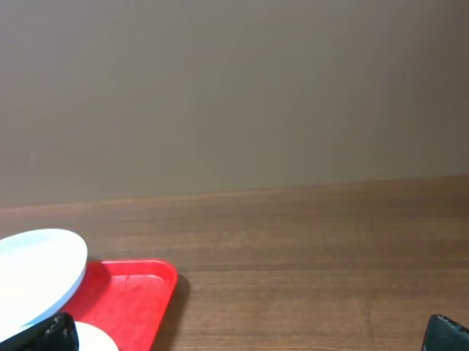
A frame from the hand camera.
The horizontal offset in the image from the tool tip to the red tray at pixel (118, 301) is 0.145 meters left.
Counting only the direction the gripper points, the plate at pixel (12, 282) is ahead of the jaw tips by 0.278 meters.
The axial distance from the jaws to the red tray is 0.236 meters.
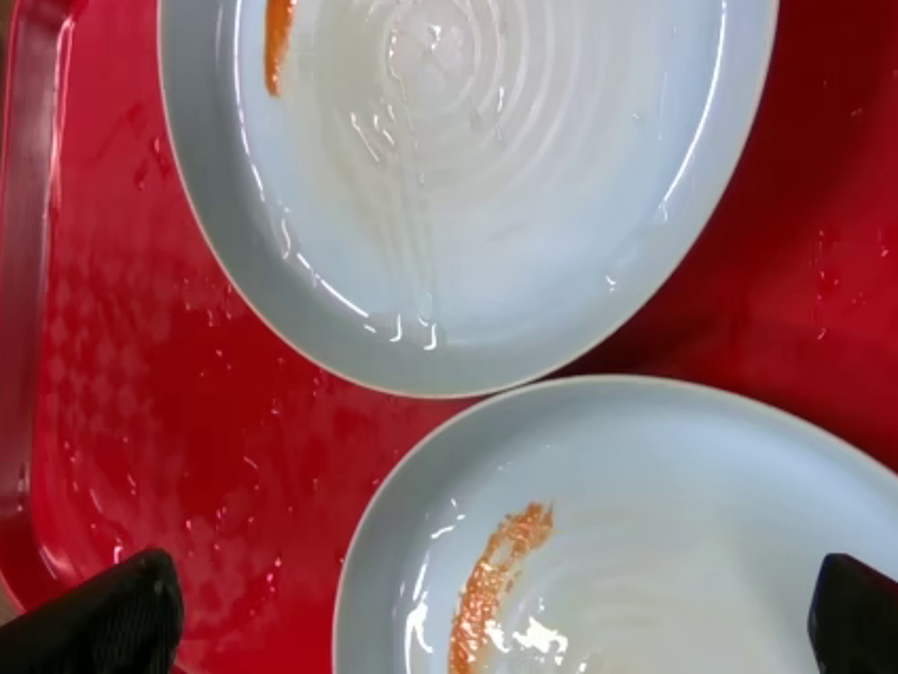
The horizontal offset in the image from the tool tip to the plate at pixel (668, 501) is 0.043 meters right.
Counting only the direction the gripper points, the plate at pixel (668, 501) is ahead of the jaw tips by 0.069 meters.
